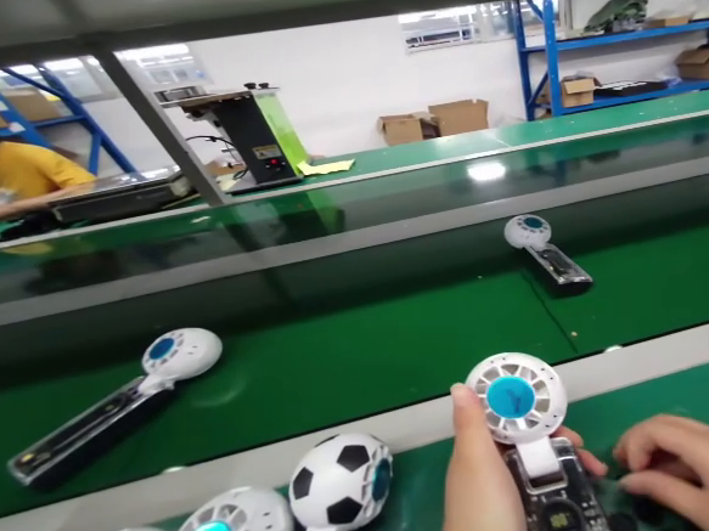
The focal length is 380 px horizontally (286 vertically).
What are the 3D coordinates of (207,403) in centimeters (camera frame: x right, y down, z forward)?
(-13.3, 17.5, 48.1)

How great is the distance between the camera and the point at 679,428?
0.680 feet

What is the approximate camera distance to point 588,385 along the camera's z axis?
1.033 ft

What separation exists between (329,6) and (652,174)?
2.915 feet

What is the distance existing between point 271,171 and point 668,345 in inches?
41.36

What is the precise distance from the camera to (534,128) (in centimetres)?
255.1

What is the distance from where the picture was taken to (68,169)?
1.53 metres

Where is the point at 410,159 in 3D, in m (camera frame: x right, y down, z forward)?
(0.172, -0.457, 1.192)

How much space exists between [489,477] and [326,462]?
0.11m

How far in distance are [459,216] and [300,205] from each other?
64.8 centimetres

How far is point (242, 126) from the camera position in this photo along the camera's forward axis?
1.04 metres

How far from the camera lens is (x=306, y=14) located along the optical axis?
82.4 cm

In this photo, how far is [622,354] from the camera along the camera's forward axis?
0.33 meters

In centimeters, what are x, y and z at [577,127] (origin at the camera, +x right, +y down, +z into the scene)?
(155.1, -129.6, 226.8)

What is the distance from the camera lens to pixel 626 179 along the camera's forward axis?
0.57 metres

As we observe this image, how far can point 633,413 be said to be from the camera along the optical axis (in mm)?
284
